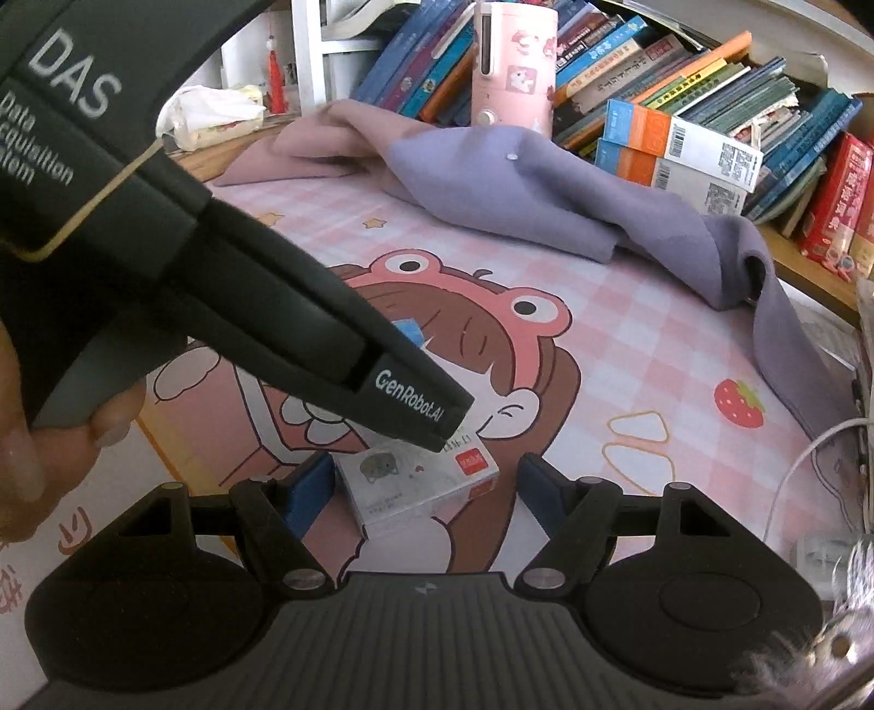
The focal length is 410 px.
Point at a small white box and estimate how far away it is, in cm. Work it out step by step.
Pixel: (396, 484)
Edges: (349, 498), (484, 445)
Size in the image = sqrt((484 - 349)^2 + (498 - 445)^2) = 145 px
Actual size ≈ 5.4 cm
Depth = focal length * actual size / size in the image = 410 * 5.4 / 145 = 15.3 cm
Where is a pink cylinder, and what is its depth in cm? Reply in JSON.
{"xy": [514, 35], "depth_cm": 26.8}
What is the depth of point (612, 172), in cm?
31.0
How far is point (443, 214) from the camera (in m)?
0.310
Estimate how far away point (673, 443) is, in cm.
16.5
